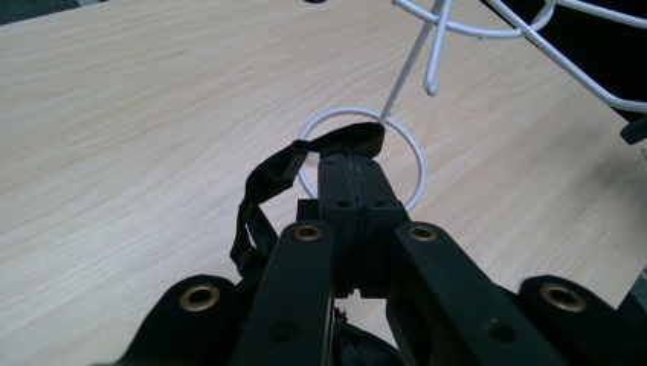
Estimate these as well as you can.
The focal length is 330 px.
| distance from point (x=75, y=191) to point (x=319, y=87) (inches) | 10.3 |
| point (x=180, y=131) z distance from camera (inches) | 12.8 |
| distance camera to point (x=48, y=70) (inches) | 13.0 |
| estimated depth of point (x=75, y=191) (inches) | 11.1 |
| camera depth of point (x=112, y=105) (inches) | 12.8 |
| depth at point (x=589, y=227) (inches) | 14.2 |
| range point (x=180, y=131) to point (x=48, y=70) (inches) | 5.9 |
